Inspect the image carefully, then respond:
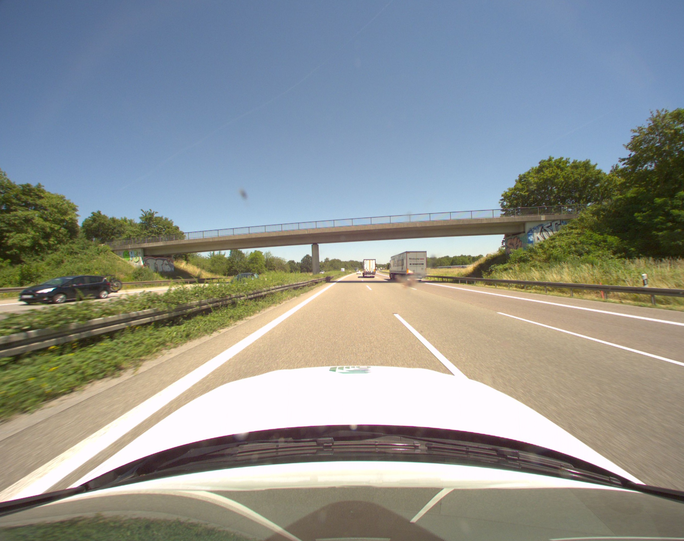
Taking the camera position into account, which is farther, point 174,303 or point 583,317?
point 583,317

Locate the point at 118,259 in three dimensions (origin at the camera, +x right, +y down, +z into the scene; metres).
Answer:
(-32.78, -1.29, 36.73)

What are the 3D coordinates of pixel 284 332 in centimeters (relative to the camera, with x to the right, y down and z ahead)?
(-155, 156, 637)

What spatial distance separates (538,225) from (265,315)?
3244cm

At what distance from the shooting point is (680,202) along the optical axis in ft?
61.9

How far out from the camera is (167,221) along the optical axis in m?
50.4

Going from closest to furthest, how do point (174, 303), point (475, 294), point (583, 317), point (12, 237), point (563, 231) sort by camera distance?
point (174, 303) → point (583, 317) → point (475, 294) → point (563, 231) → point (12, 237)

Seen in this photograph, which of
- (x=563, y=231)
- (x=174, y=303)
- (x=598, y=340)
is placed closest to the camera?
(x=598, y=340)

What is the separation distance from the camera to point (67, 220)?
35029 mm

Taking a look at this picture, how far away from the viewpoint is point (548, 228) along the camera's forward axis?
29.0 m

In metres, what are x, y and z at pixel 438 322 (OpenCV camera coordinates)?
(2.62, 1.52, 7.33)

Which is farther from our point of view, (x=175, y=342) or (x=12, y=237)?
(x=12, y=237)

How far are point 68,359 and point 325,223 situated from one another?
30.3m

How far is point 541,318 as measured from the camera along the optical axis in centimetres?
785

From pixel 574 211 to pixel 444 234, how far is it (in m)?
18.8

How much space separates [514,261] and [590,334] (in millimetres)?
24551

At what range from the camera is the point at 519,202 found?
38388 millimetres

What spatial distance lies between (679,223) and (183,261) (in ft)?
216

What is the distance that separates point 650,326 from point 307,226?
30.7 m

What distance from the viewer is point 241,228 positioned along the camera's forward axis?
35132 mm

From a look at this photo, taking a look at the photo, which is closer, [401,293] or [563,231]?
[401,293]

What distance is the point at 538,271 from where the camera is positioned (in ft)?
70.6

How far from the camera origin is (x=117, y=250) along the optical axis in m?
38.6
